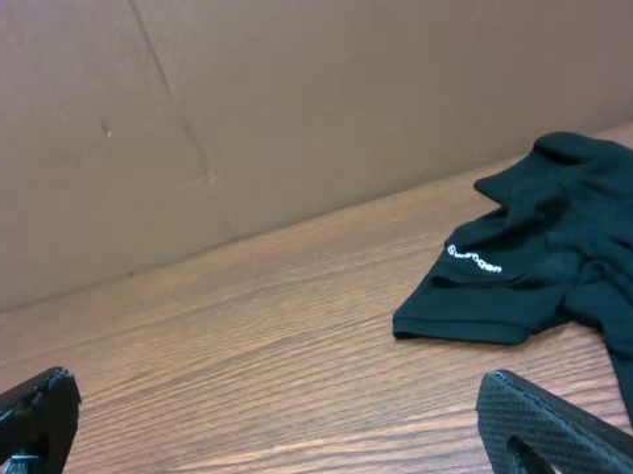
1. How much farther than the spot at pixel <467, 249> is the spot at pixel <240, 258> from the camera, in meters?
0.183
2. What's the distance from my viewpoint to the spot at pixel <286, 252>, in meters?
0.575
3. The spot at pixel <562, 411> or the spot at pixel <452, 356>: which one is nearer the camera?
spot at pixel <562, 411>
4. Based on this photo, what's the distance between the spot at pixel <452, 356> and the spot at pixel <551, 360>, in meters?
0.065
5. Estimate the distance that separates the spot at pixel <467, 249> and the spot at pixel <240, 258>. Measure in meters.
0.308
